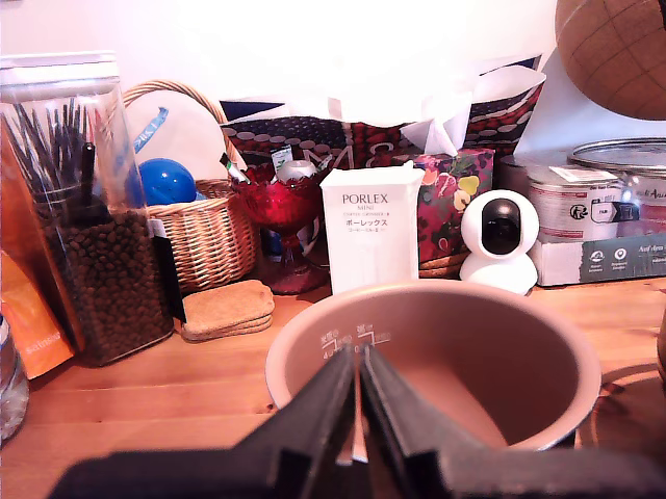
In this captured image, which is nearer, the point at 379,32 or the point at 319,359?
the point at 319,359

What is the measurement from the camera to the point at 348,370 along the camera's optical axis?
0.371 ft

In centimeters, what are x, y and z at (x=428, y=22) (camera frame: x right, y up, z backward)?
(11.9, 29.4, -61.9)

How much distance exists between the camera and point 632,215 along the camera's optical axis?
1.534 ft

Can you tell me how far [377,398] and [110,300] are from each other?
1.178 feet

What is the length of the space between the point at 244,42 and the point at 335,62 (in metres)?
0.126

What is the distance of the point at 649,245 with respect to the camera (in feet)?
1.541

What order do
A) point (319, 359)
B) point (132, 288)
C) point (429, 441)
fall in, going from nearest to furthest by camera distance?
point (429, 441) → point (319, 359) → point (132, 288)

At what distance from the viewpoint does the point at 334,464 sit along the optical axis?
0.093 metres

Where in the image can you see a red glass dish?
(282, 208)

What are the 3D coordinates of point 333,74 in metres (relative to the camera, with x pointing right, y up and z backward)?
(-0.005, 0.237, -0.647)

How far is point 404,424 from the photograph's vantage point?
0.284 ft

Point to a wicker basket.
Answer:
(208, 243)

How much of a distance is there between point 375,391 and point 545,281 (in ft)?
1.388

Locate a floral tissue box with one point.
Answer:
[451, 208]

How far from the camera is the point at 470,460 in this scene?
0.056 m

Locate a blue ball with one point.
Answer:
[167,183]

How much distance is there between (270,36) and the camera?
63.5cm

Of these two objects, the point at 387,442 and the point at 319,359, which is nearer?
the point at 387,442

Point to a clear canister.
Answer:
(99, 265)

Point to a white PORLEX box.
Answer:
[366,241]

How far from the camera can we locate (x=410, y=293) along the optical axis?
0.318 meters

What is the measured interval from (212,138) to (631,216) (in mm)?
542
